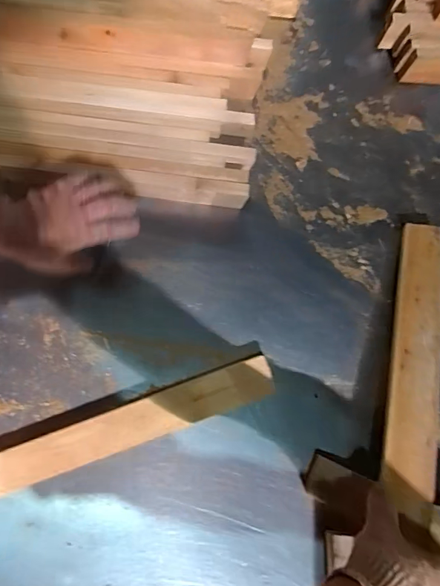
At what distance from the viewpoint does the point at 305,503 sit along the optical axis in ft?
1.847

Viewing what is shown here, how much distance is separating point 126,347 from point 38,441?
16.5cm

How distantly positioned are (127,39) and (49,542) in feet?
2.329

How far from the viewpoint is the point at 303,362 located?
0.588 meters

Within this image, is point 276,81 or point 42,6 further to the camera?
point 276,81

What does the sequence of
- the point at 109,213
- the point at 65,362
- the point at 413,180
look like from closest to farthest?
the point at 109,213 → the point at 65,362 → the point at 413,180

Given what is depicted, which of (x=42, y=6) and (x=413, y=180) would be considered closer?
(x=42, y=6)

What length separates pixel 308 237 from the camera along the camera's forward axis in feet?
2.052

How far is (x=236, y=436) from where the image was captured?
55.8cm

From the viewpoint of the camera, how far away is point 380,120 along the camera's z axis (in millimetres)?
690

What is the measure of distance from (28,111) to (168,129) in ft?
0.710

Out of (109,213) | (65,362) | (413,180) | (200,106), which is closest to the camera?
(109,213)

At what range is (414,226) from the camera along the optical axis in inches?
24.81

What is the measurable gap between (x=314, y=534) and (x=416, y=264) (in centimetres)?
38.3

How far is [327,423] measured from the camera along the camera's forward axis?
583mm

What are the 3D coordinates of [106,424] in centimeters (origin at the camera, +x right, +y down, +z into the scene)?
(-15.5, 16.9, 50.3)

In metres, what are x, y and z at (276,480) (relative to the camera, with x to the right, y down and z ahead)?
(0.061, 0.241, 0.561)

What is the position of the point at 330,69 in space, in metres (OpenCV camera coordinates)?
(0.174, -0.383, 0.688)

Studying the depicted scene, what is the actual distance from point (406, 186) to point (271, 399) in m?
0.393

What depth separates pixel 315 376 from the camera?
58.9cm

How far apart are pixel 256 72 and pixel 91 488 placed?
0.664 metres

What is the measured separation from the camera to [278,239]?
2.022ft

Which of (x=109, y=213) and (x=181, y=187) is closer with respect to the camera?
(x=109, y=213)
